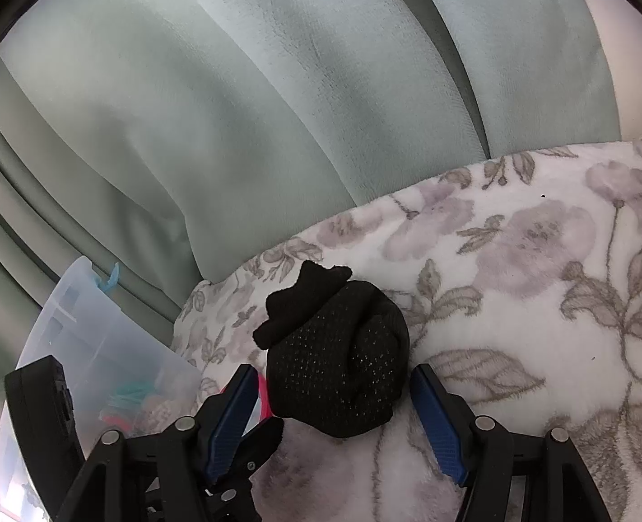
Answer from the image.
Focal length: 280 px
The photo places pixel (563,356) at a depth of 7.2 cm.
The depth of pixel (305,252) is 25.9 cm.
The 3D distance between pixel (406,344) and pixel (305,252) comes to 16.3 cm.
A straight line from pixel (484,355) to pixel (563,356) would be 3.6 cm long.
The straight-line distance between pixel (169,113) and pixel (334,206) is 17.3 cm.
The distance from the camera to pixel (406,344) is 11.0 cm.
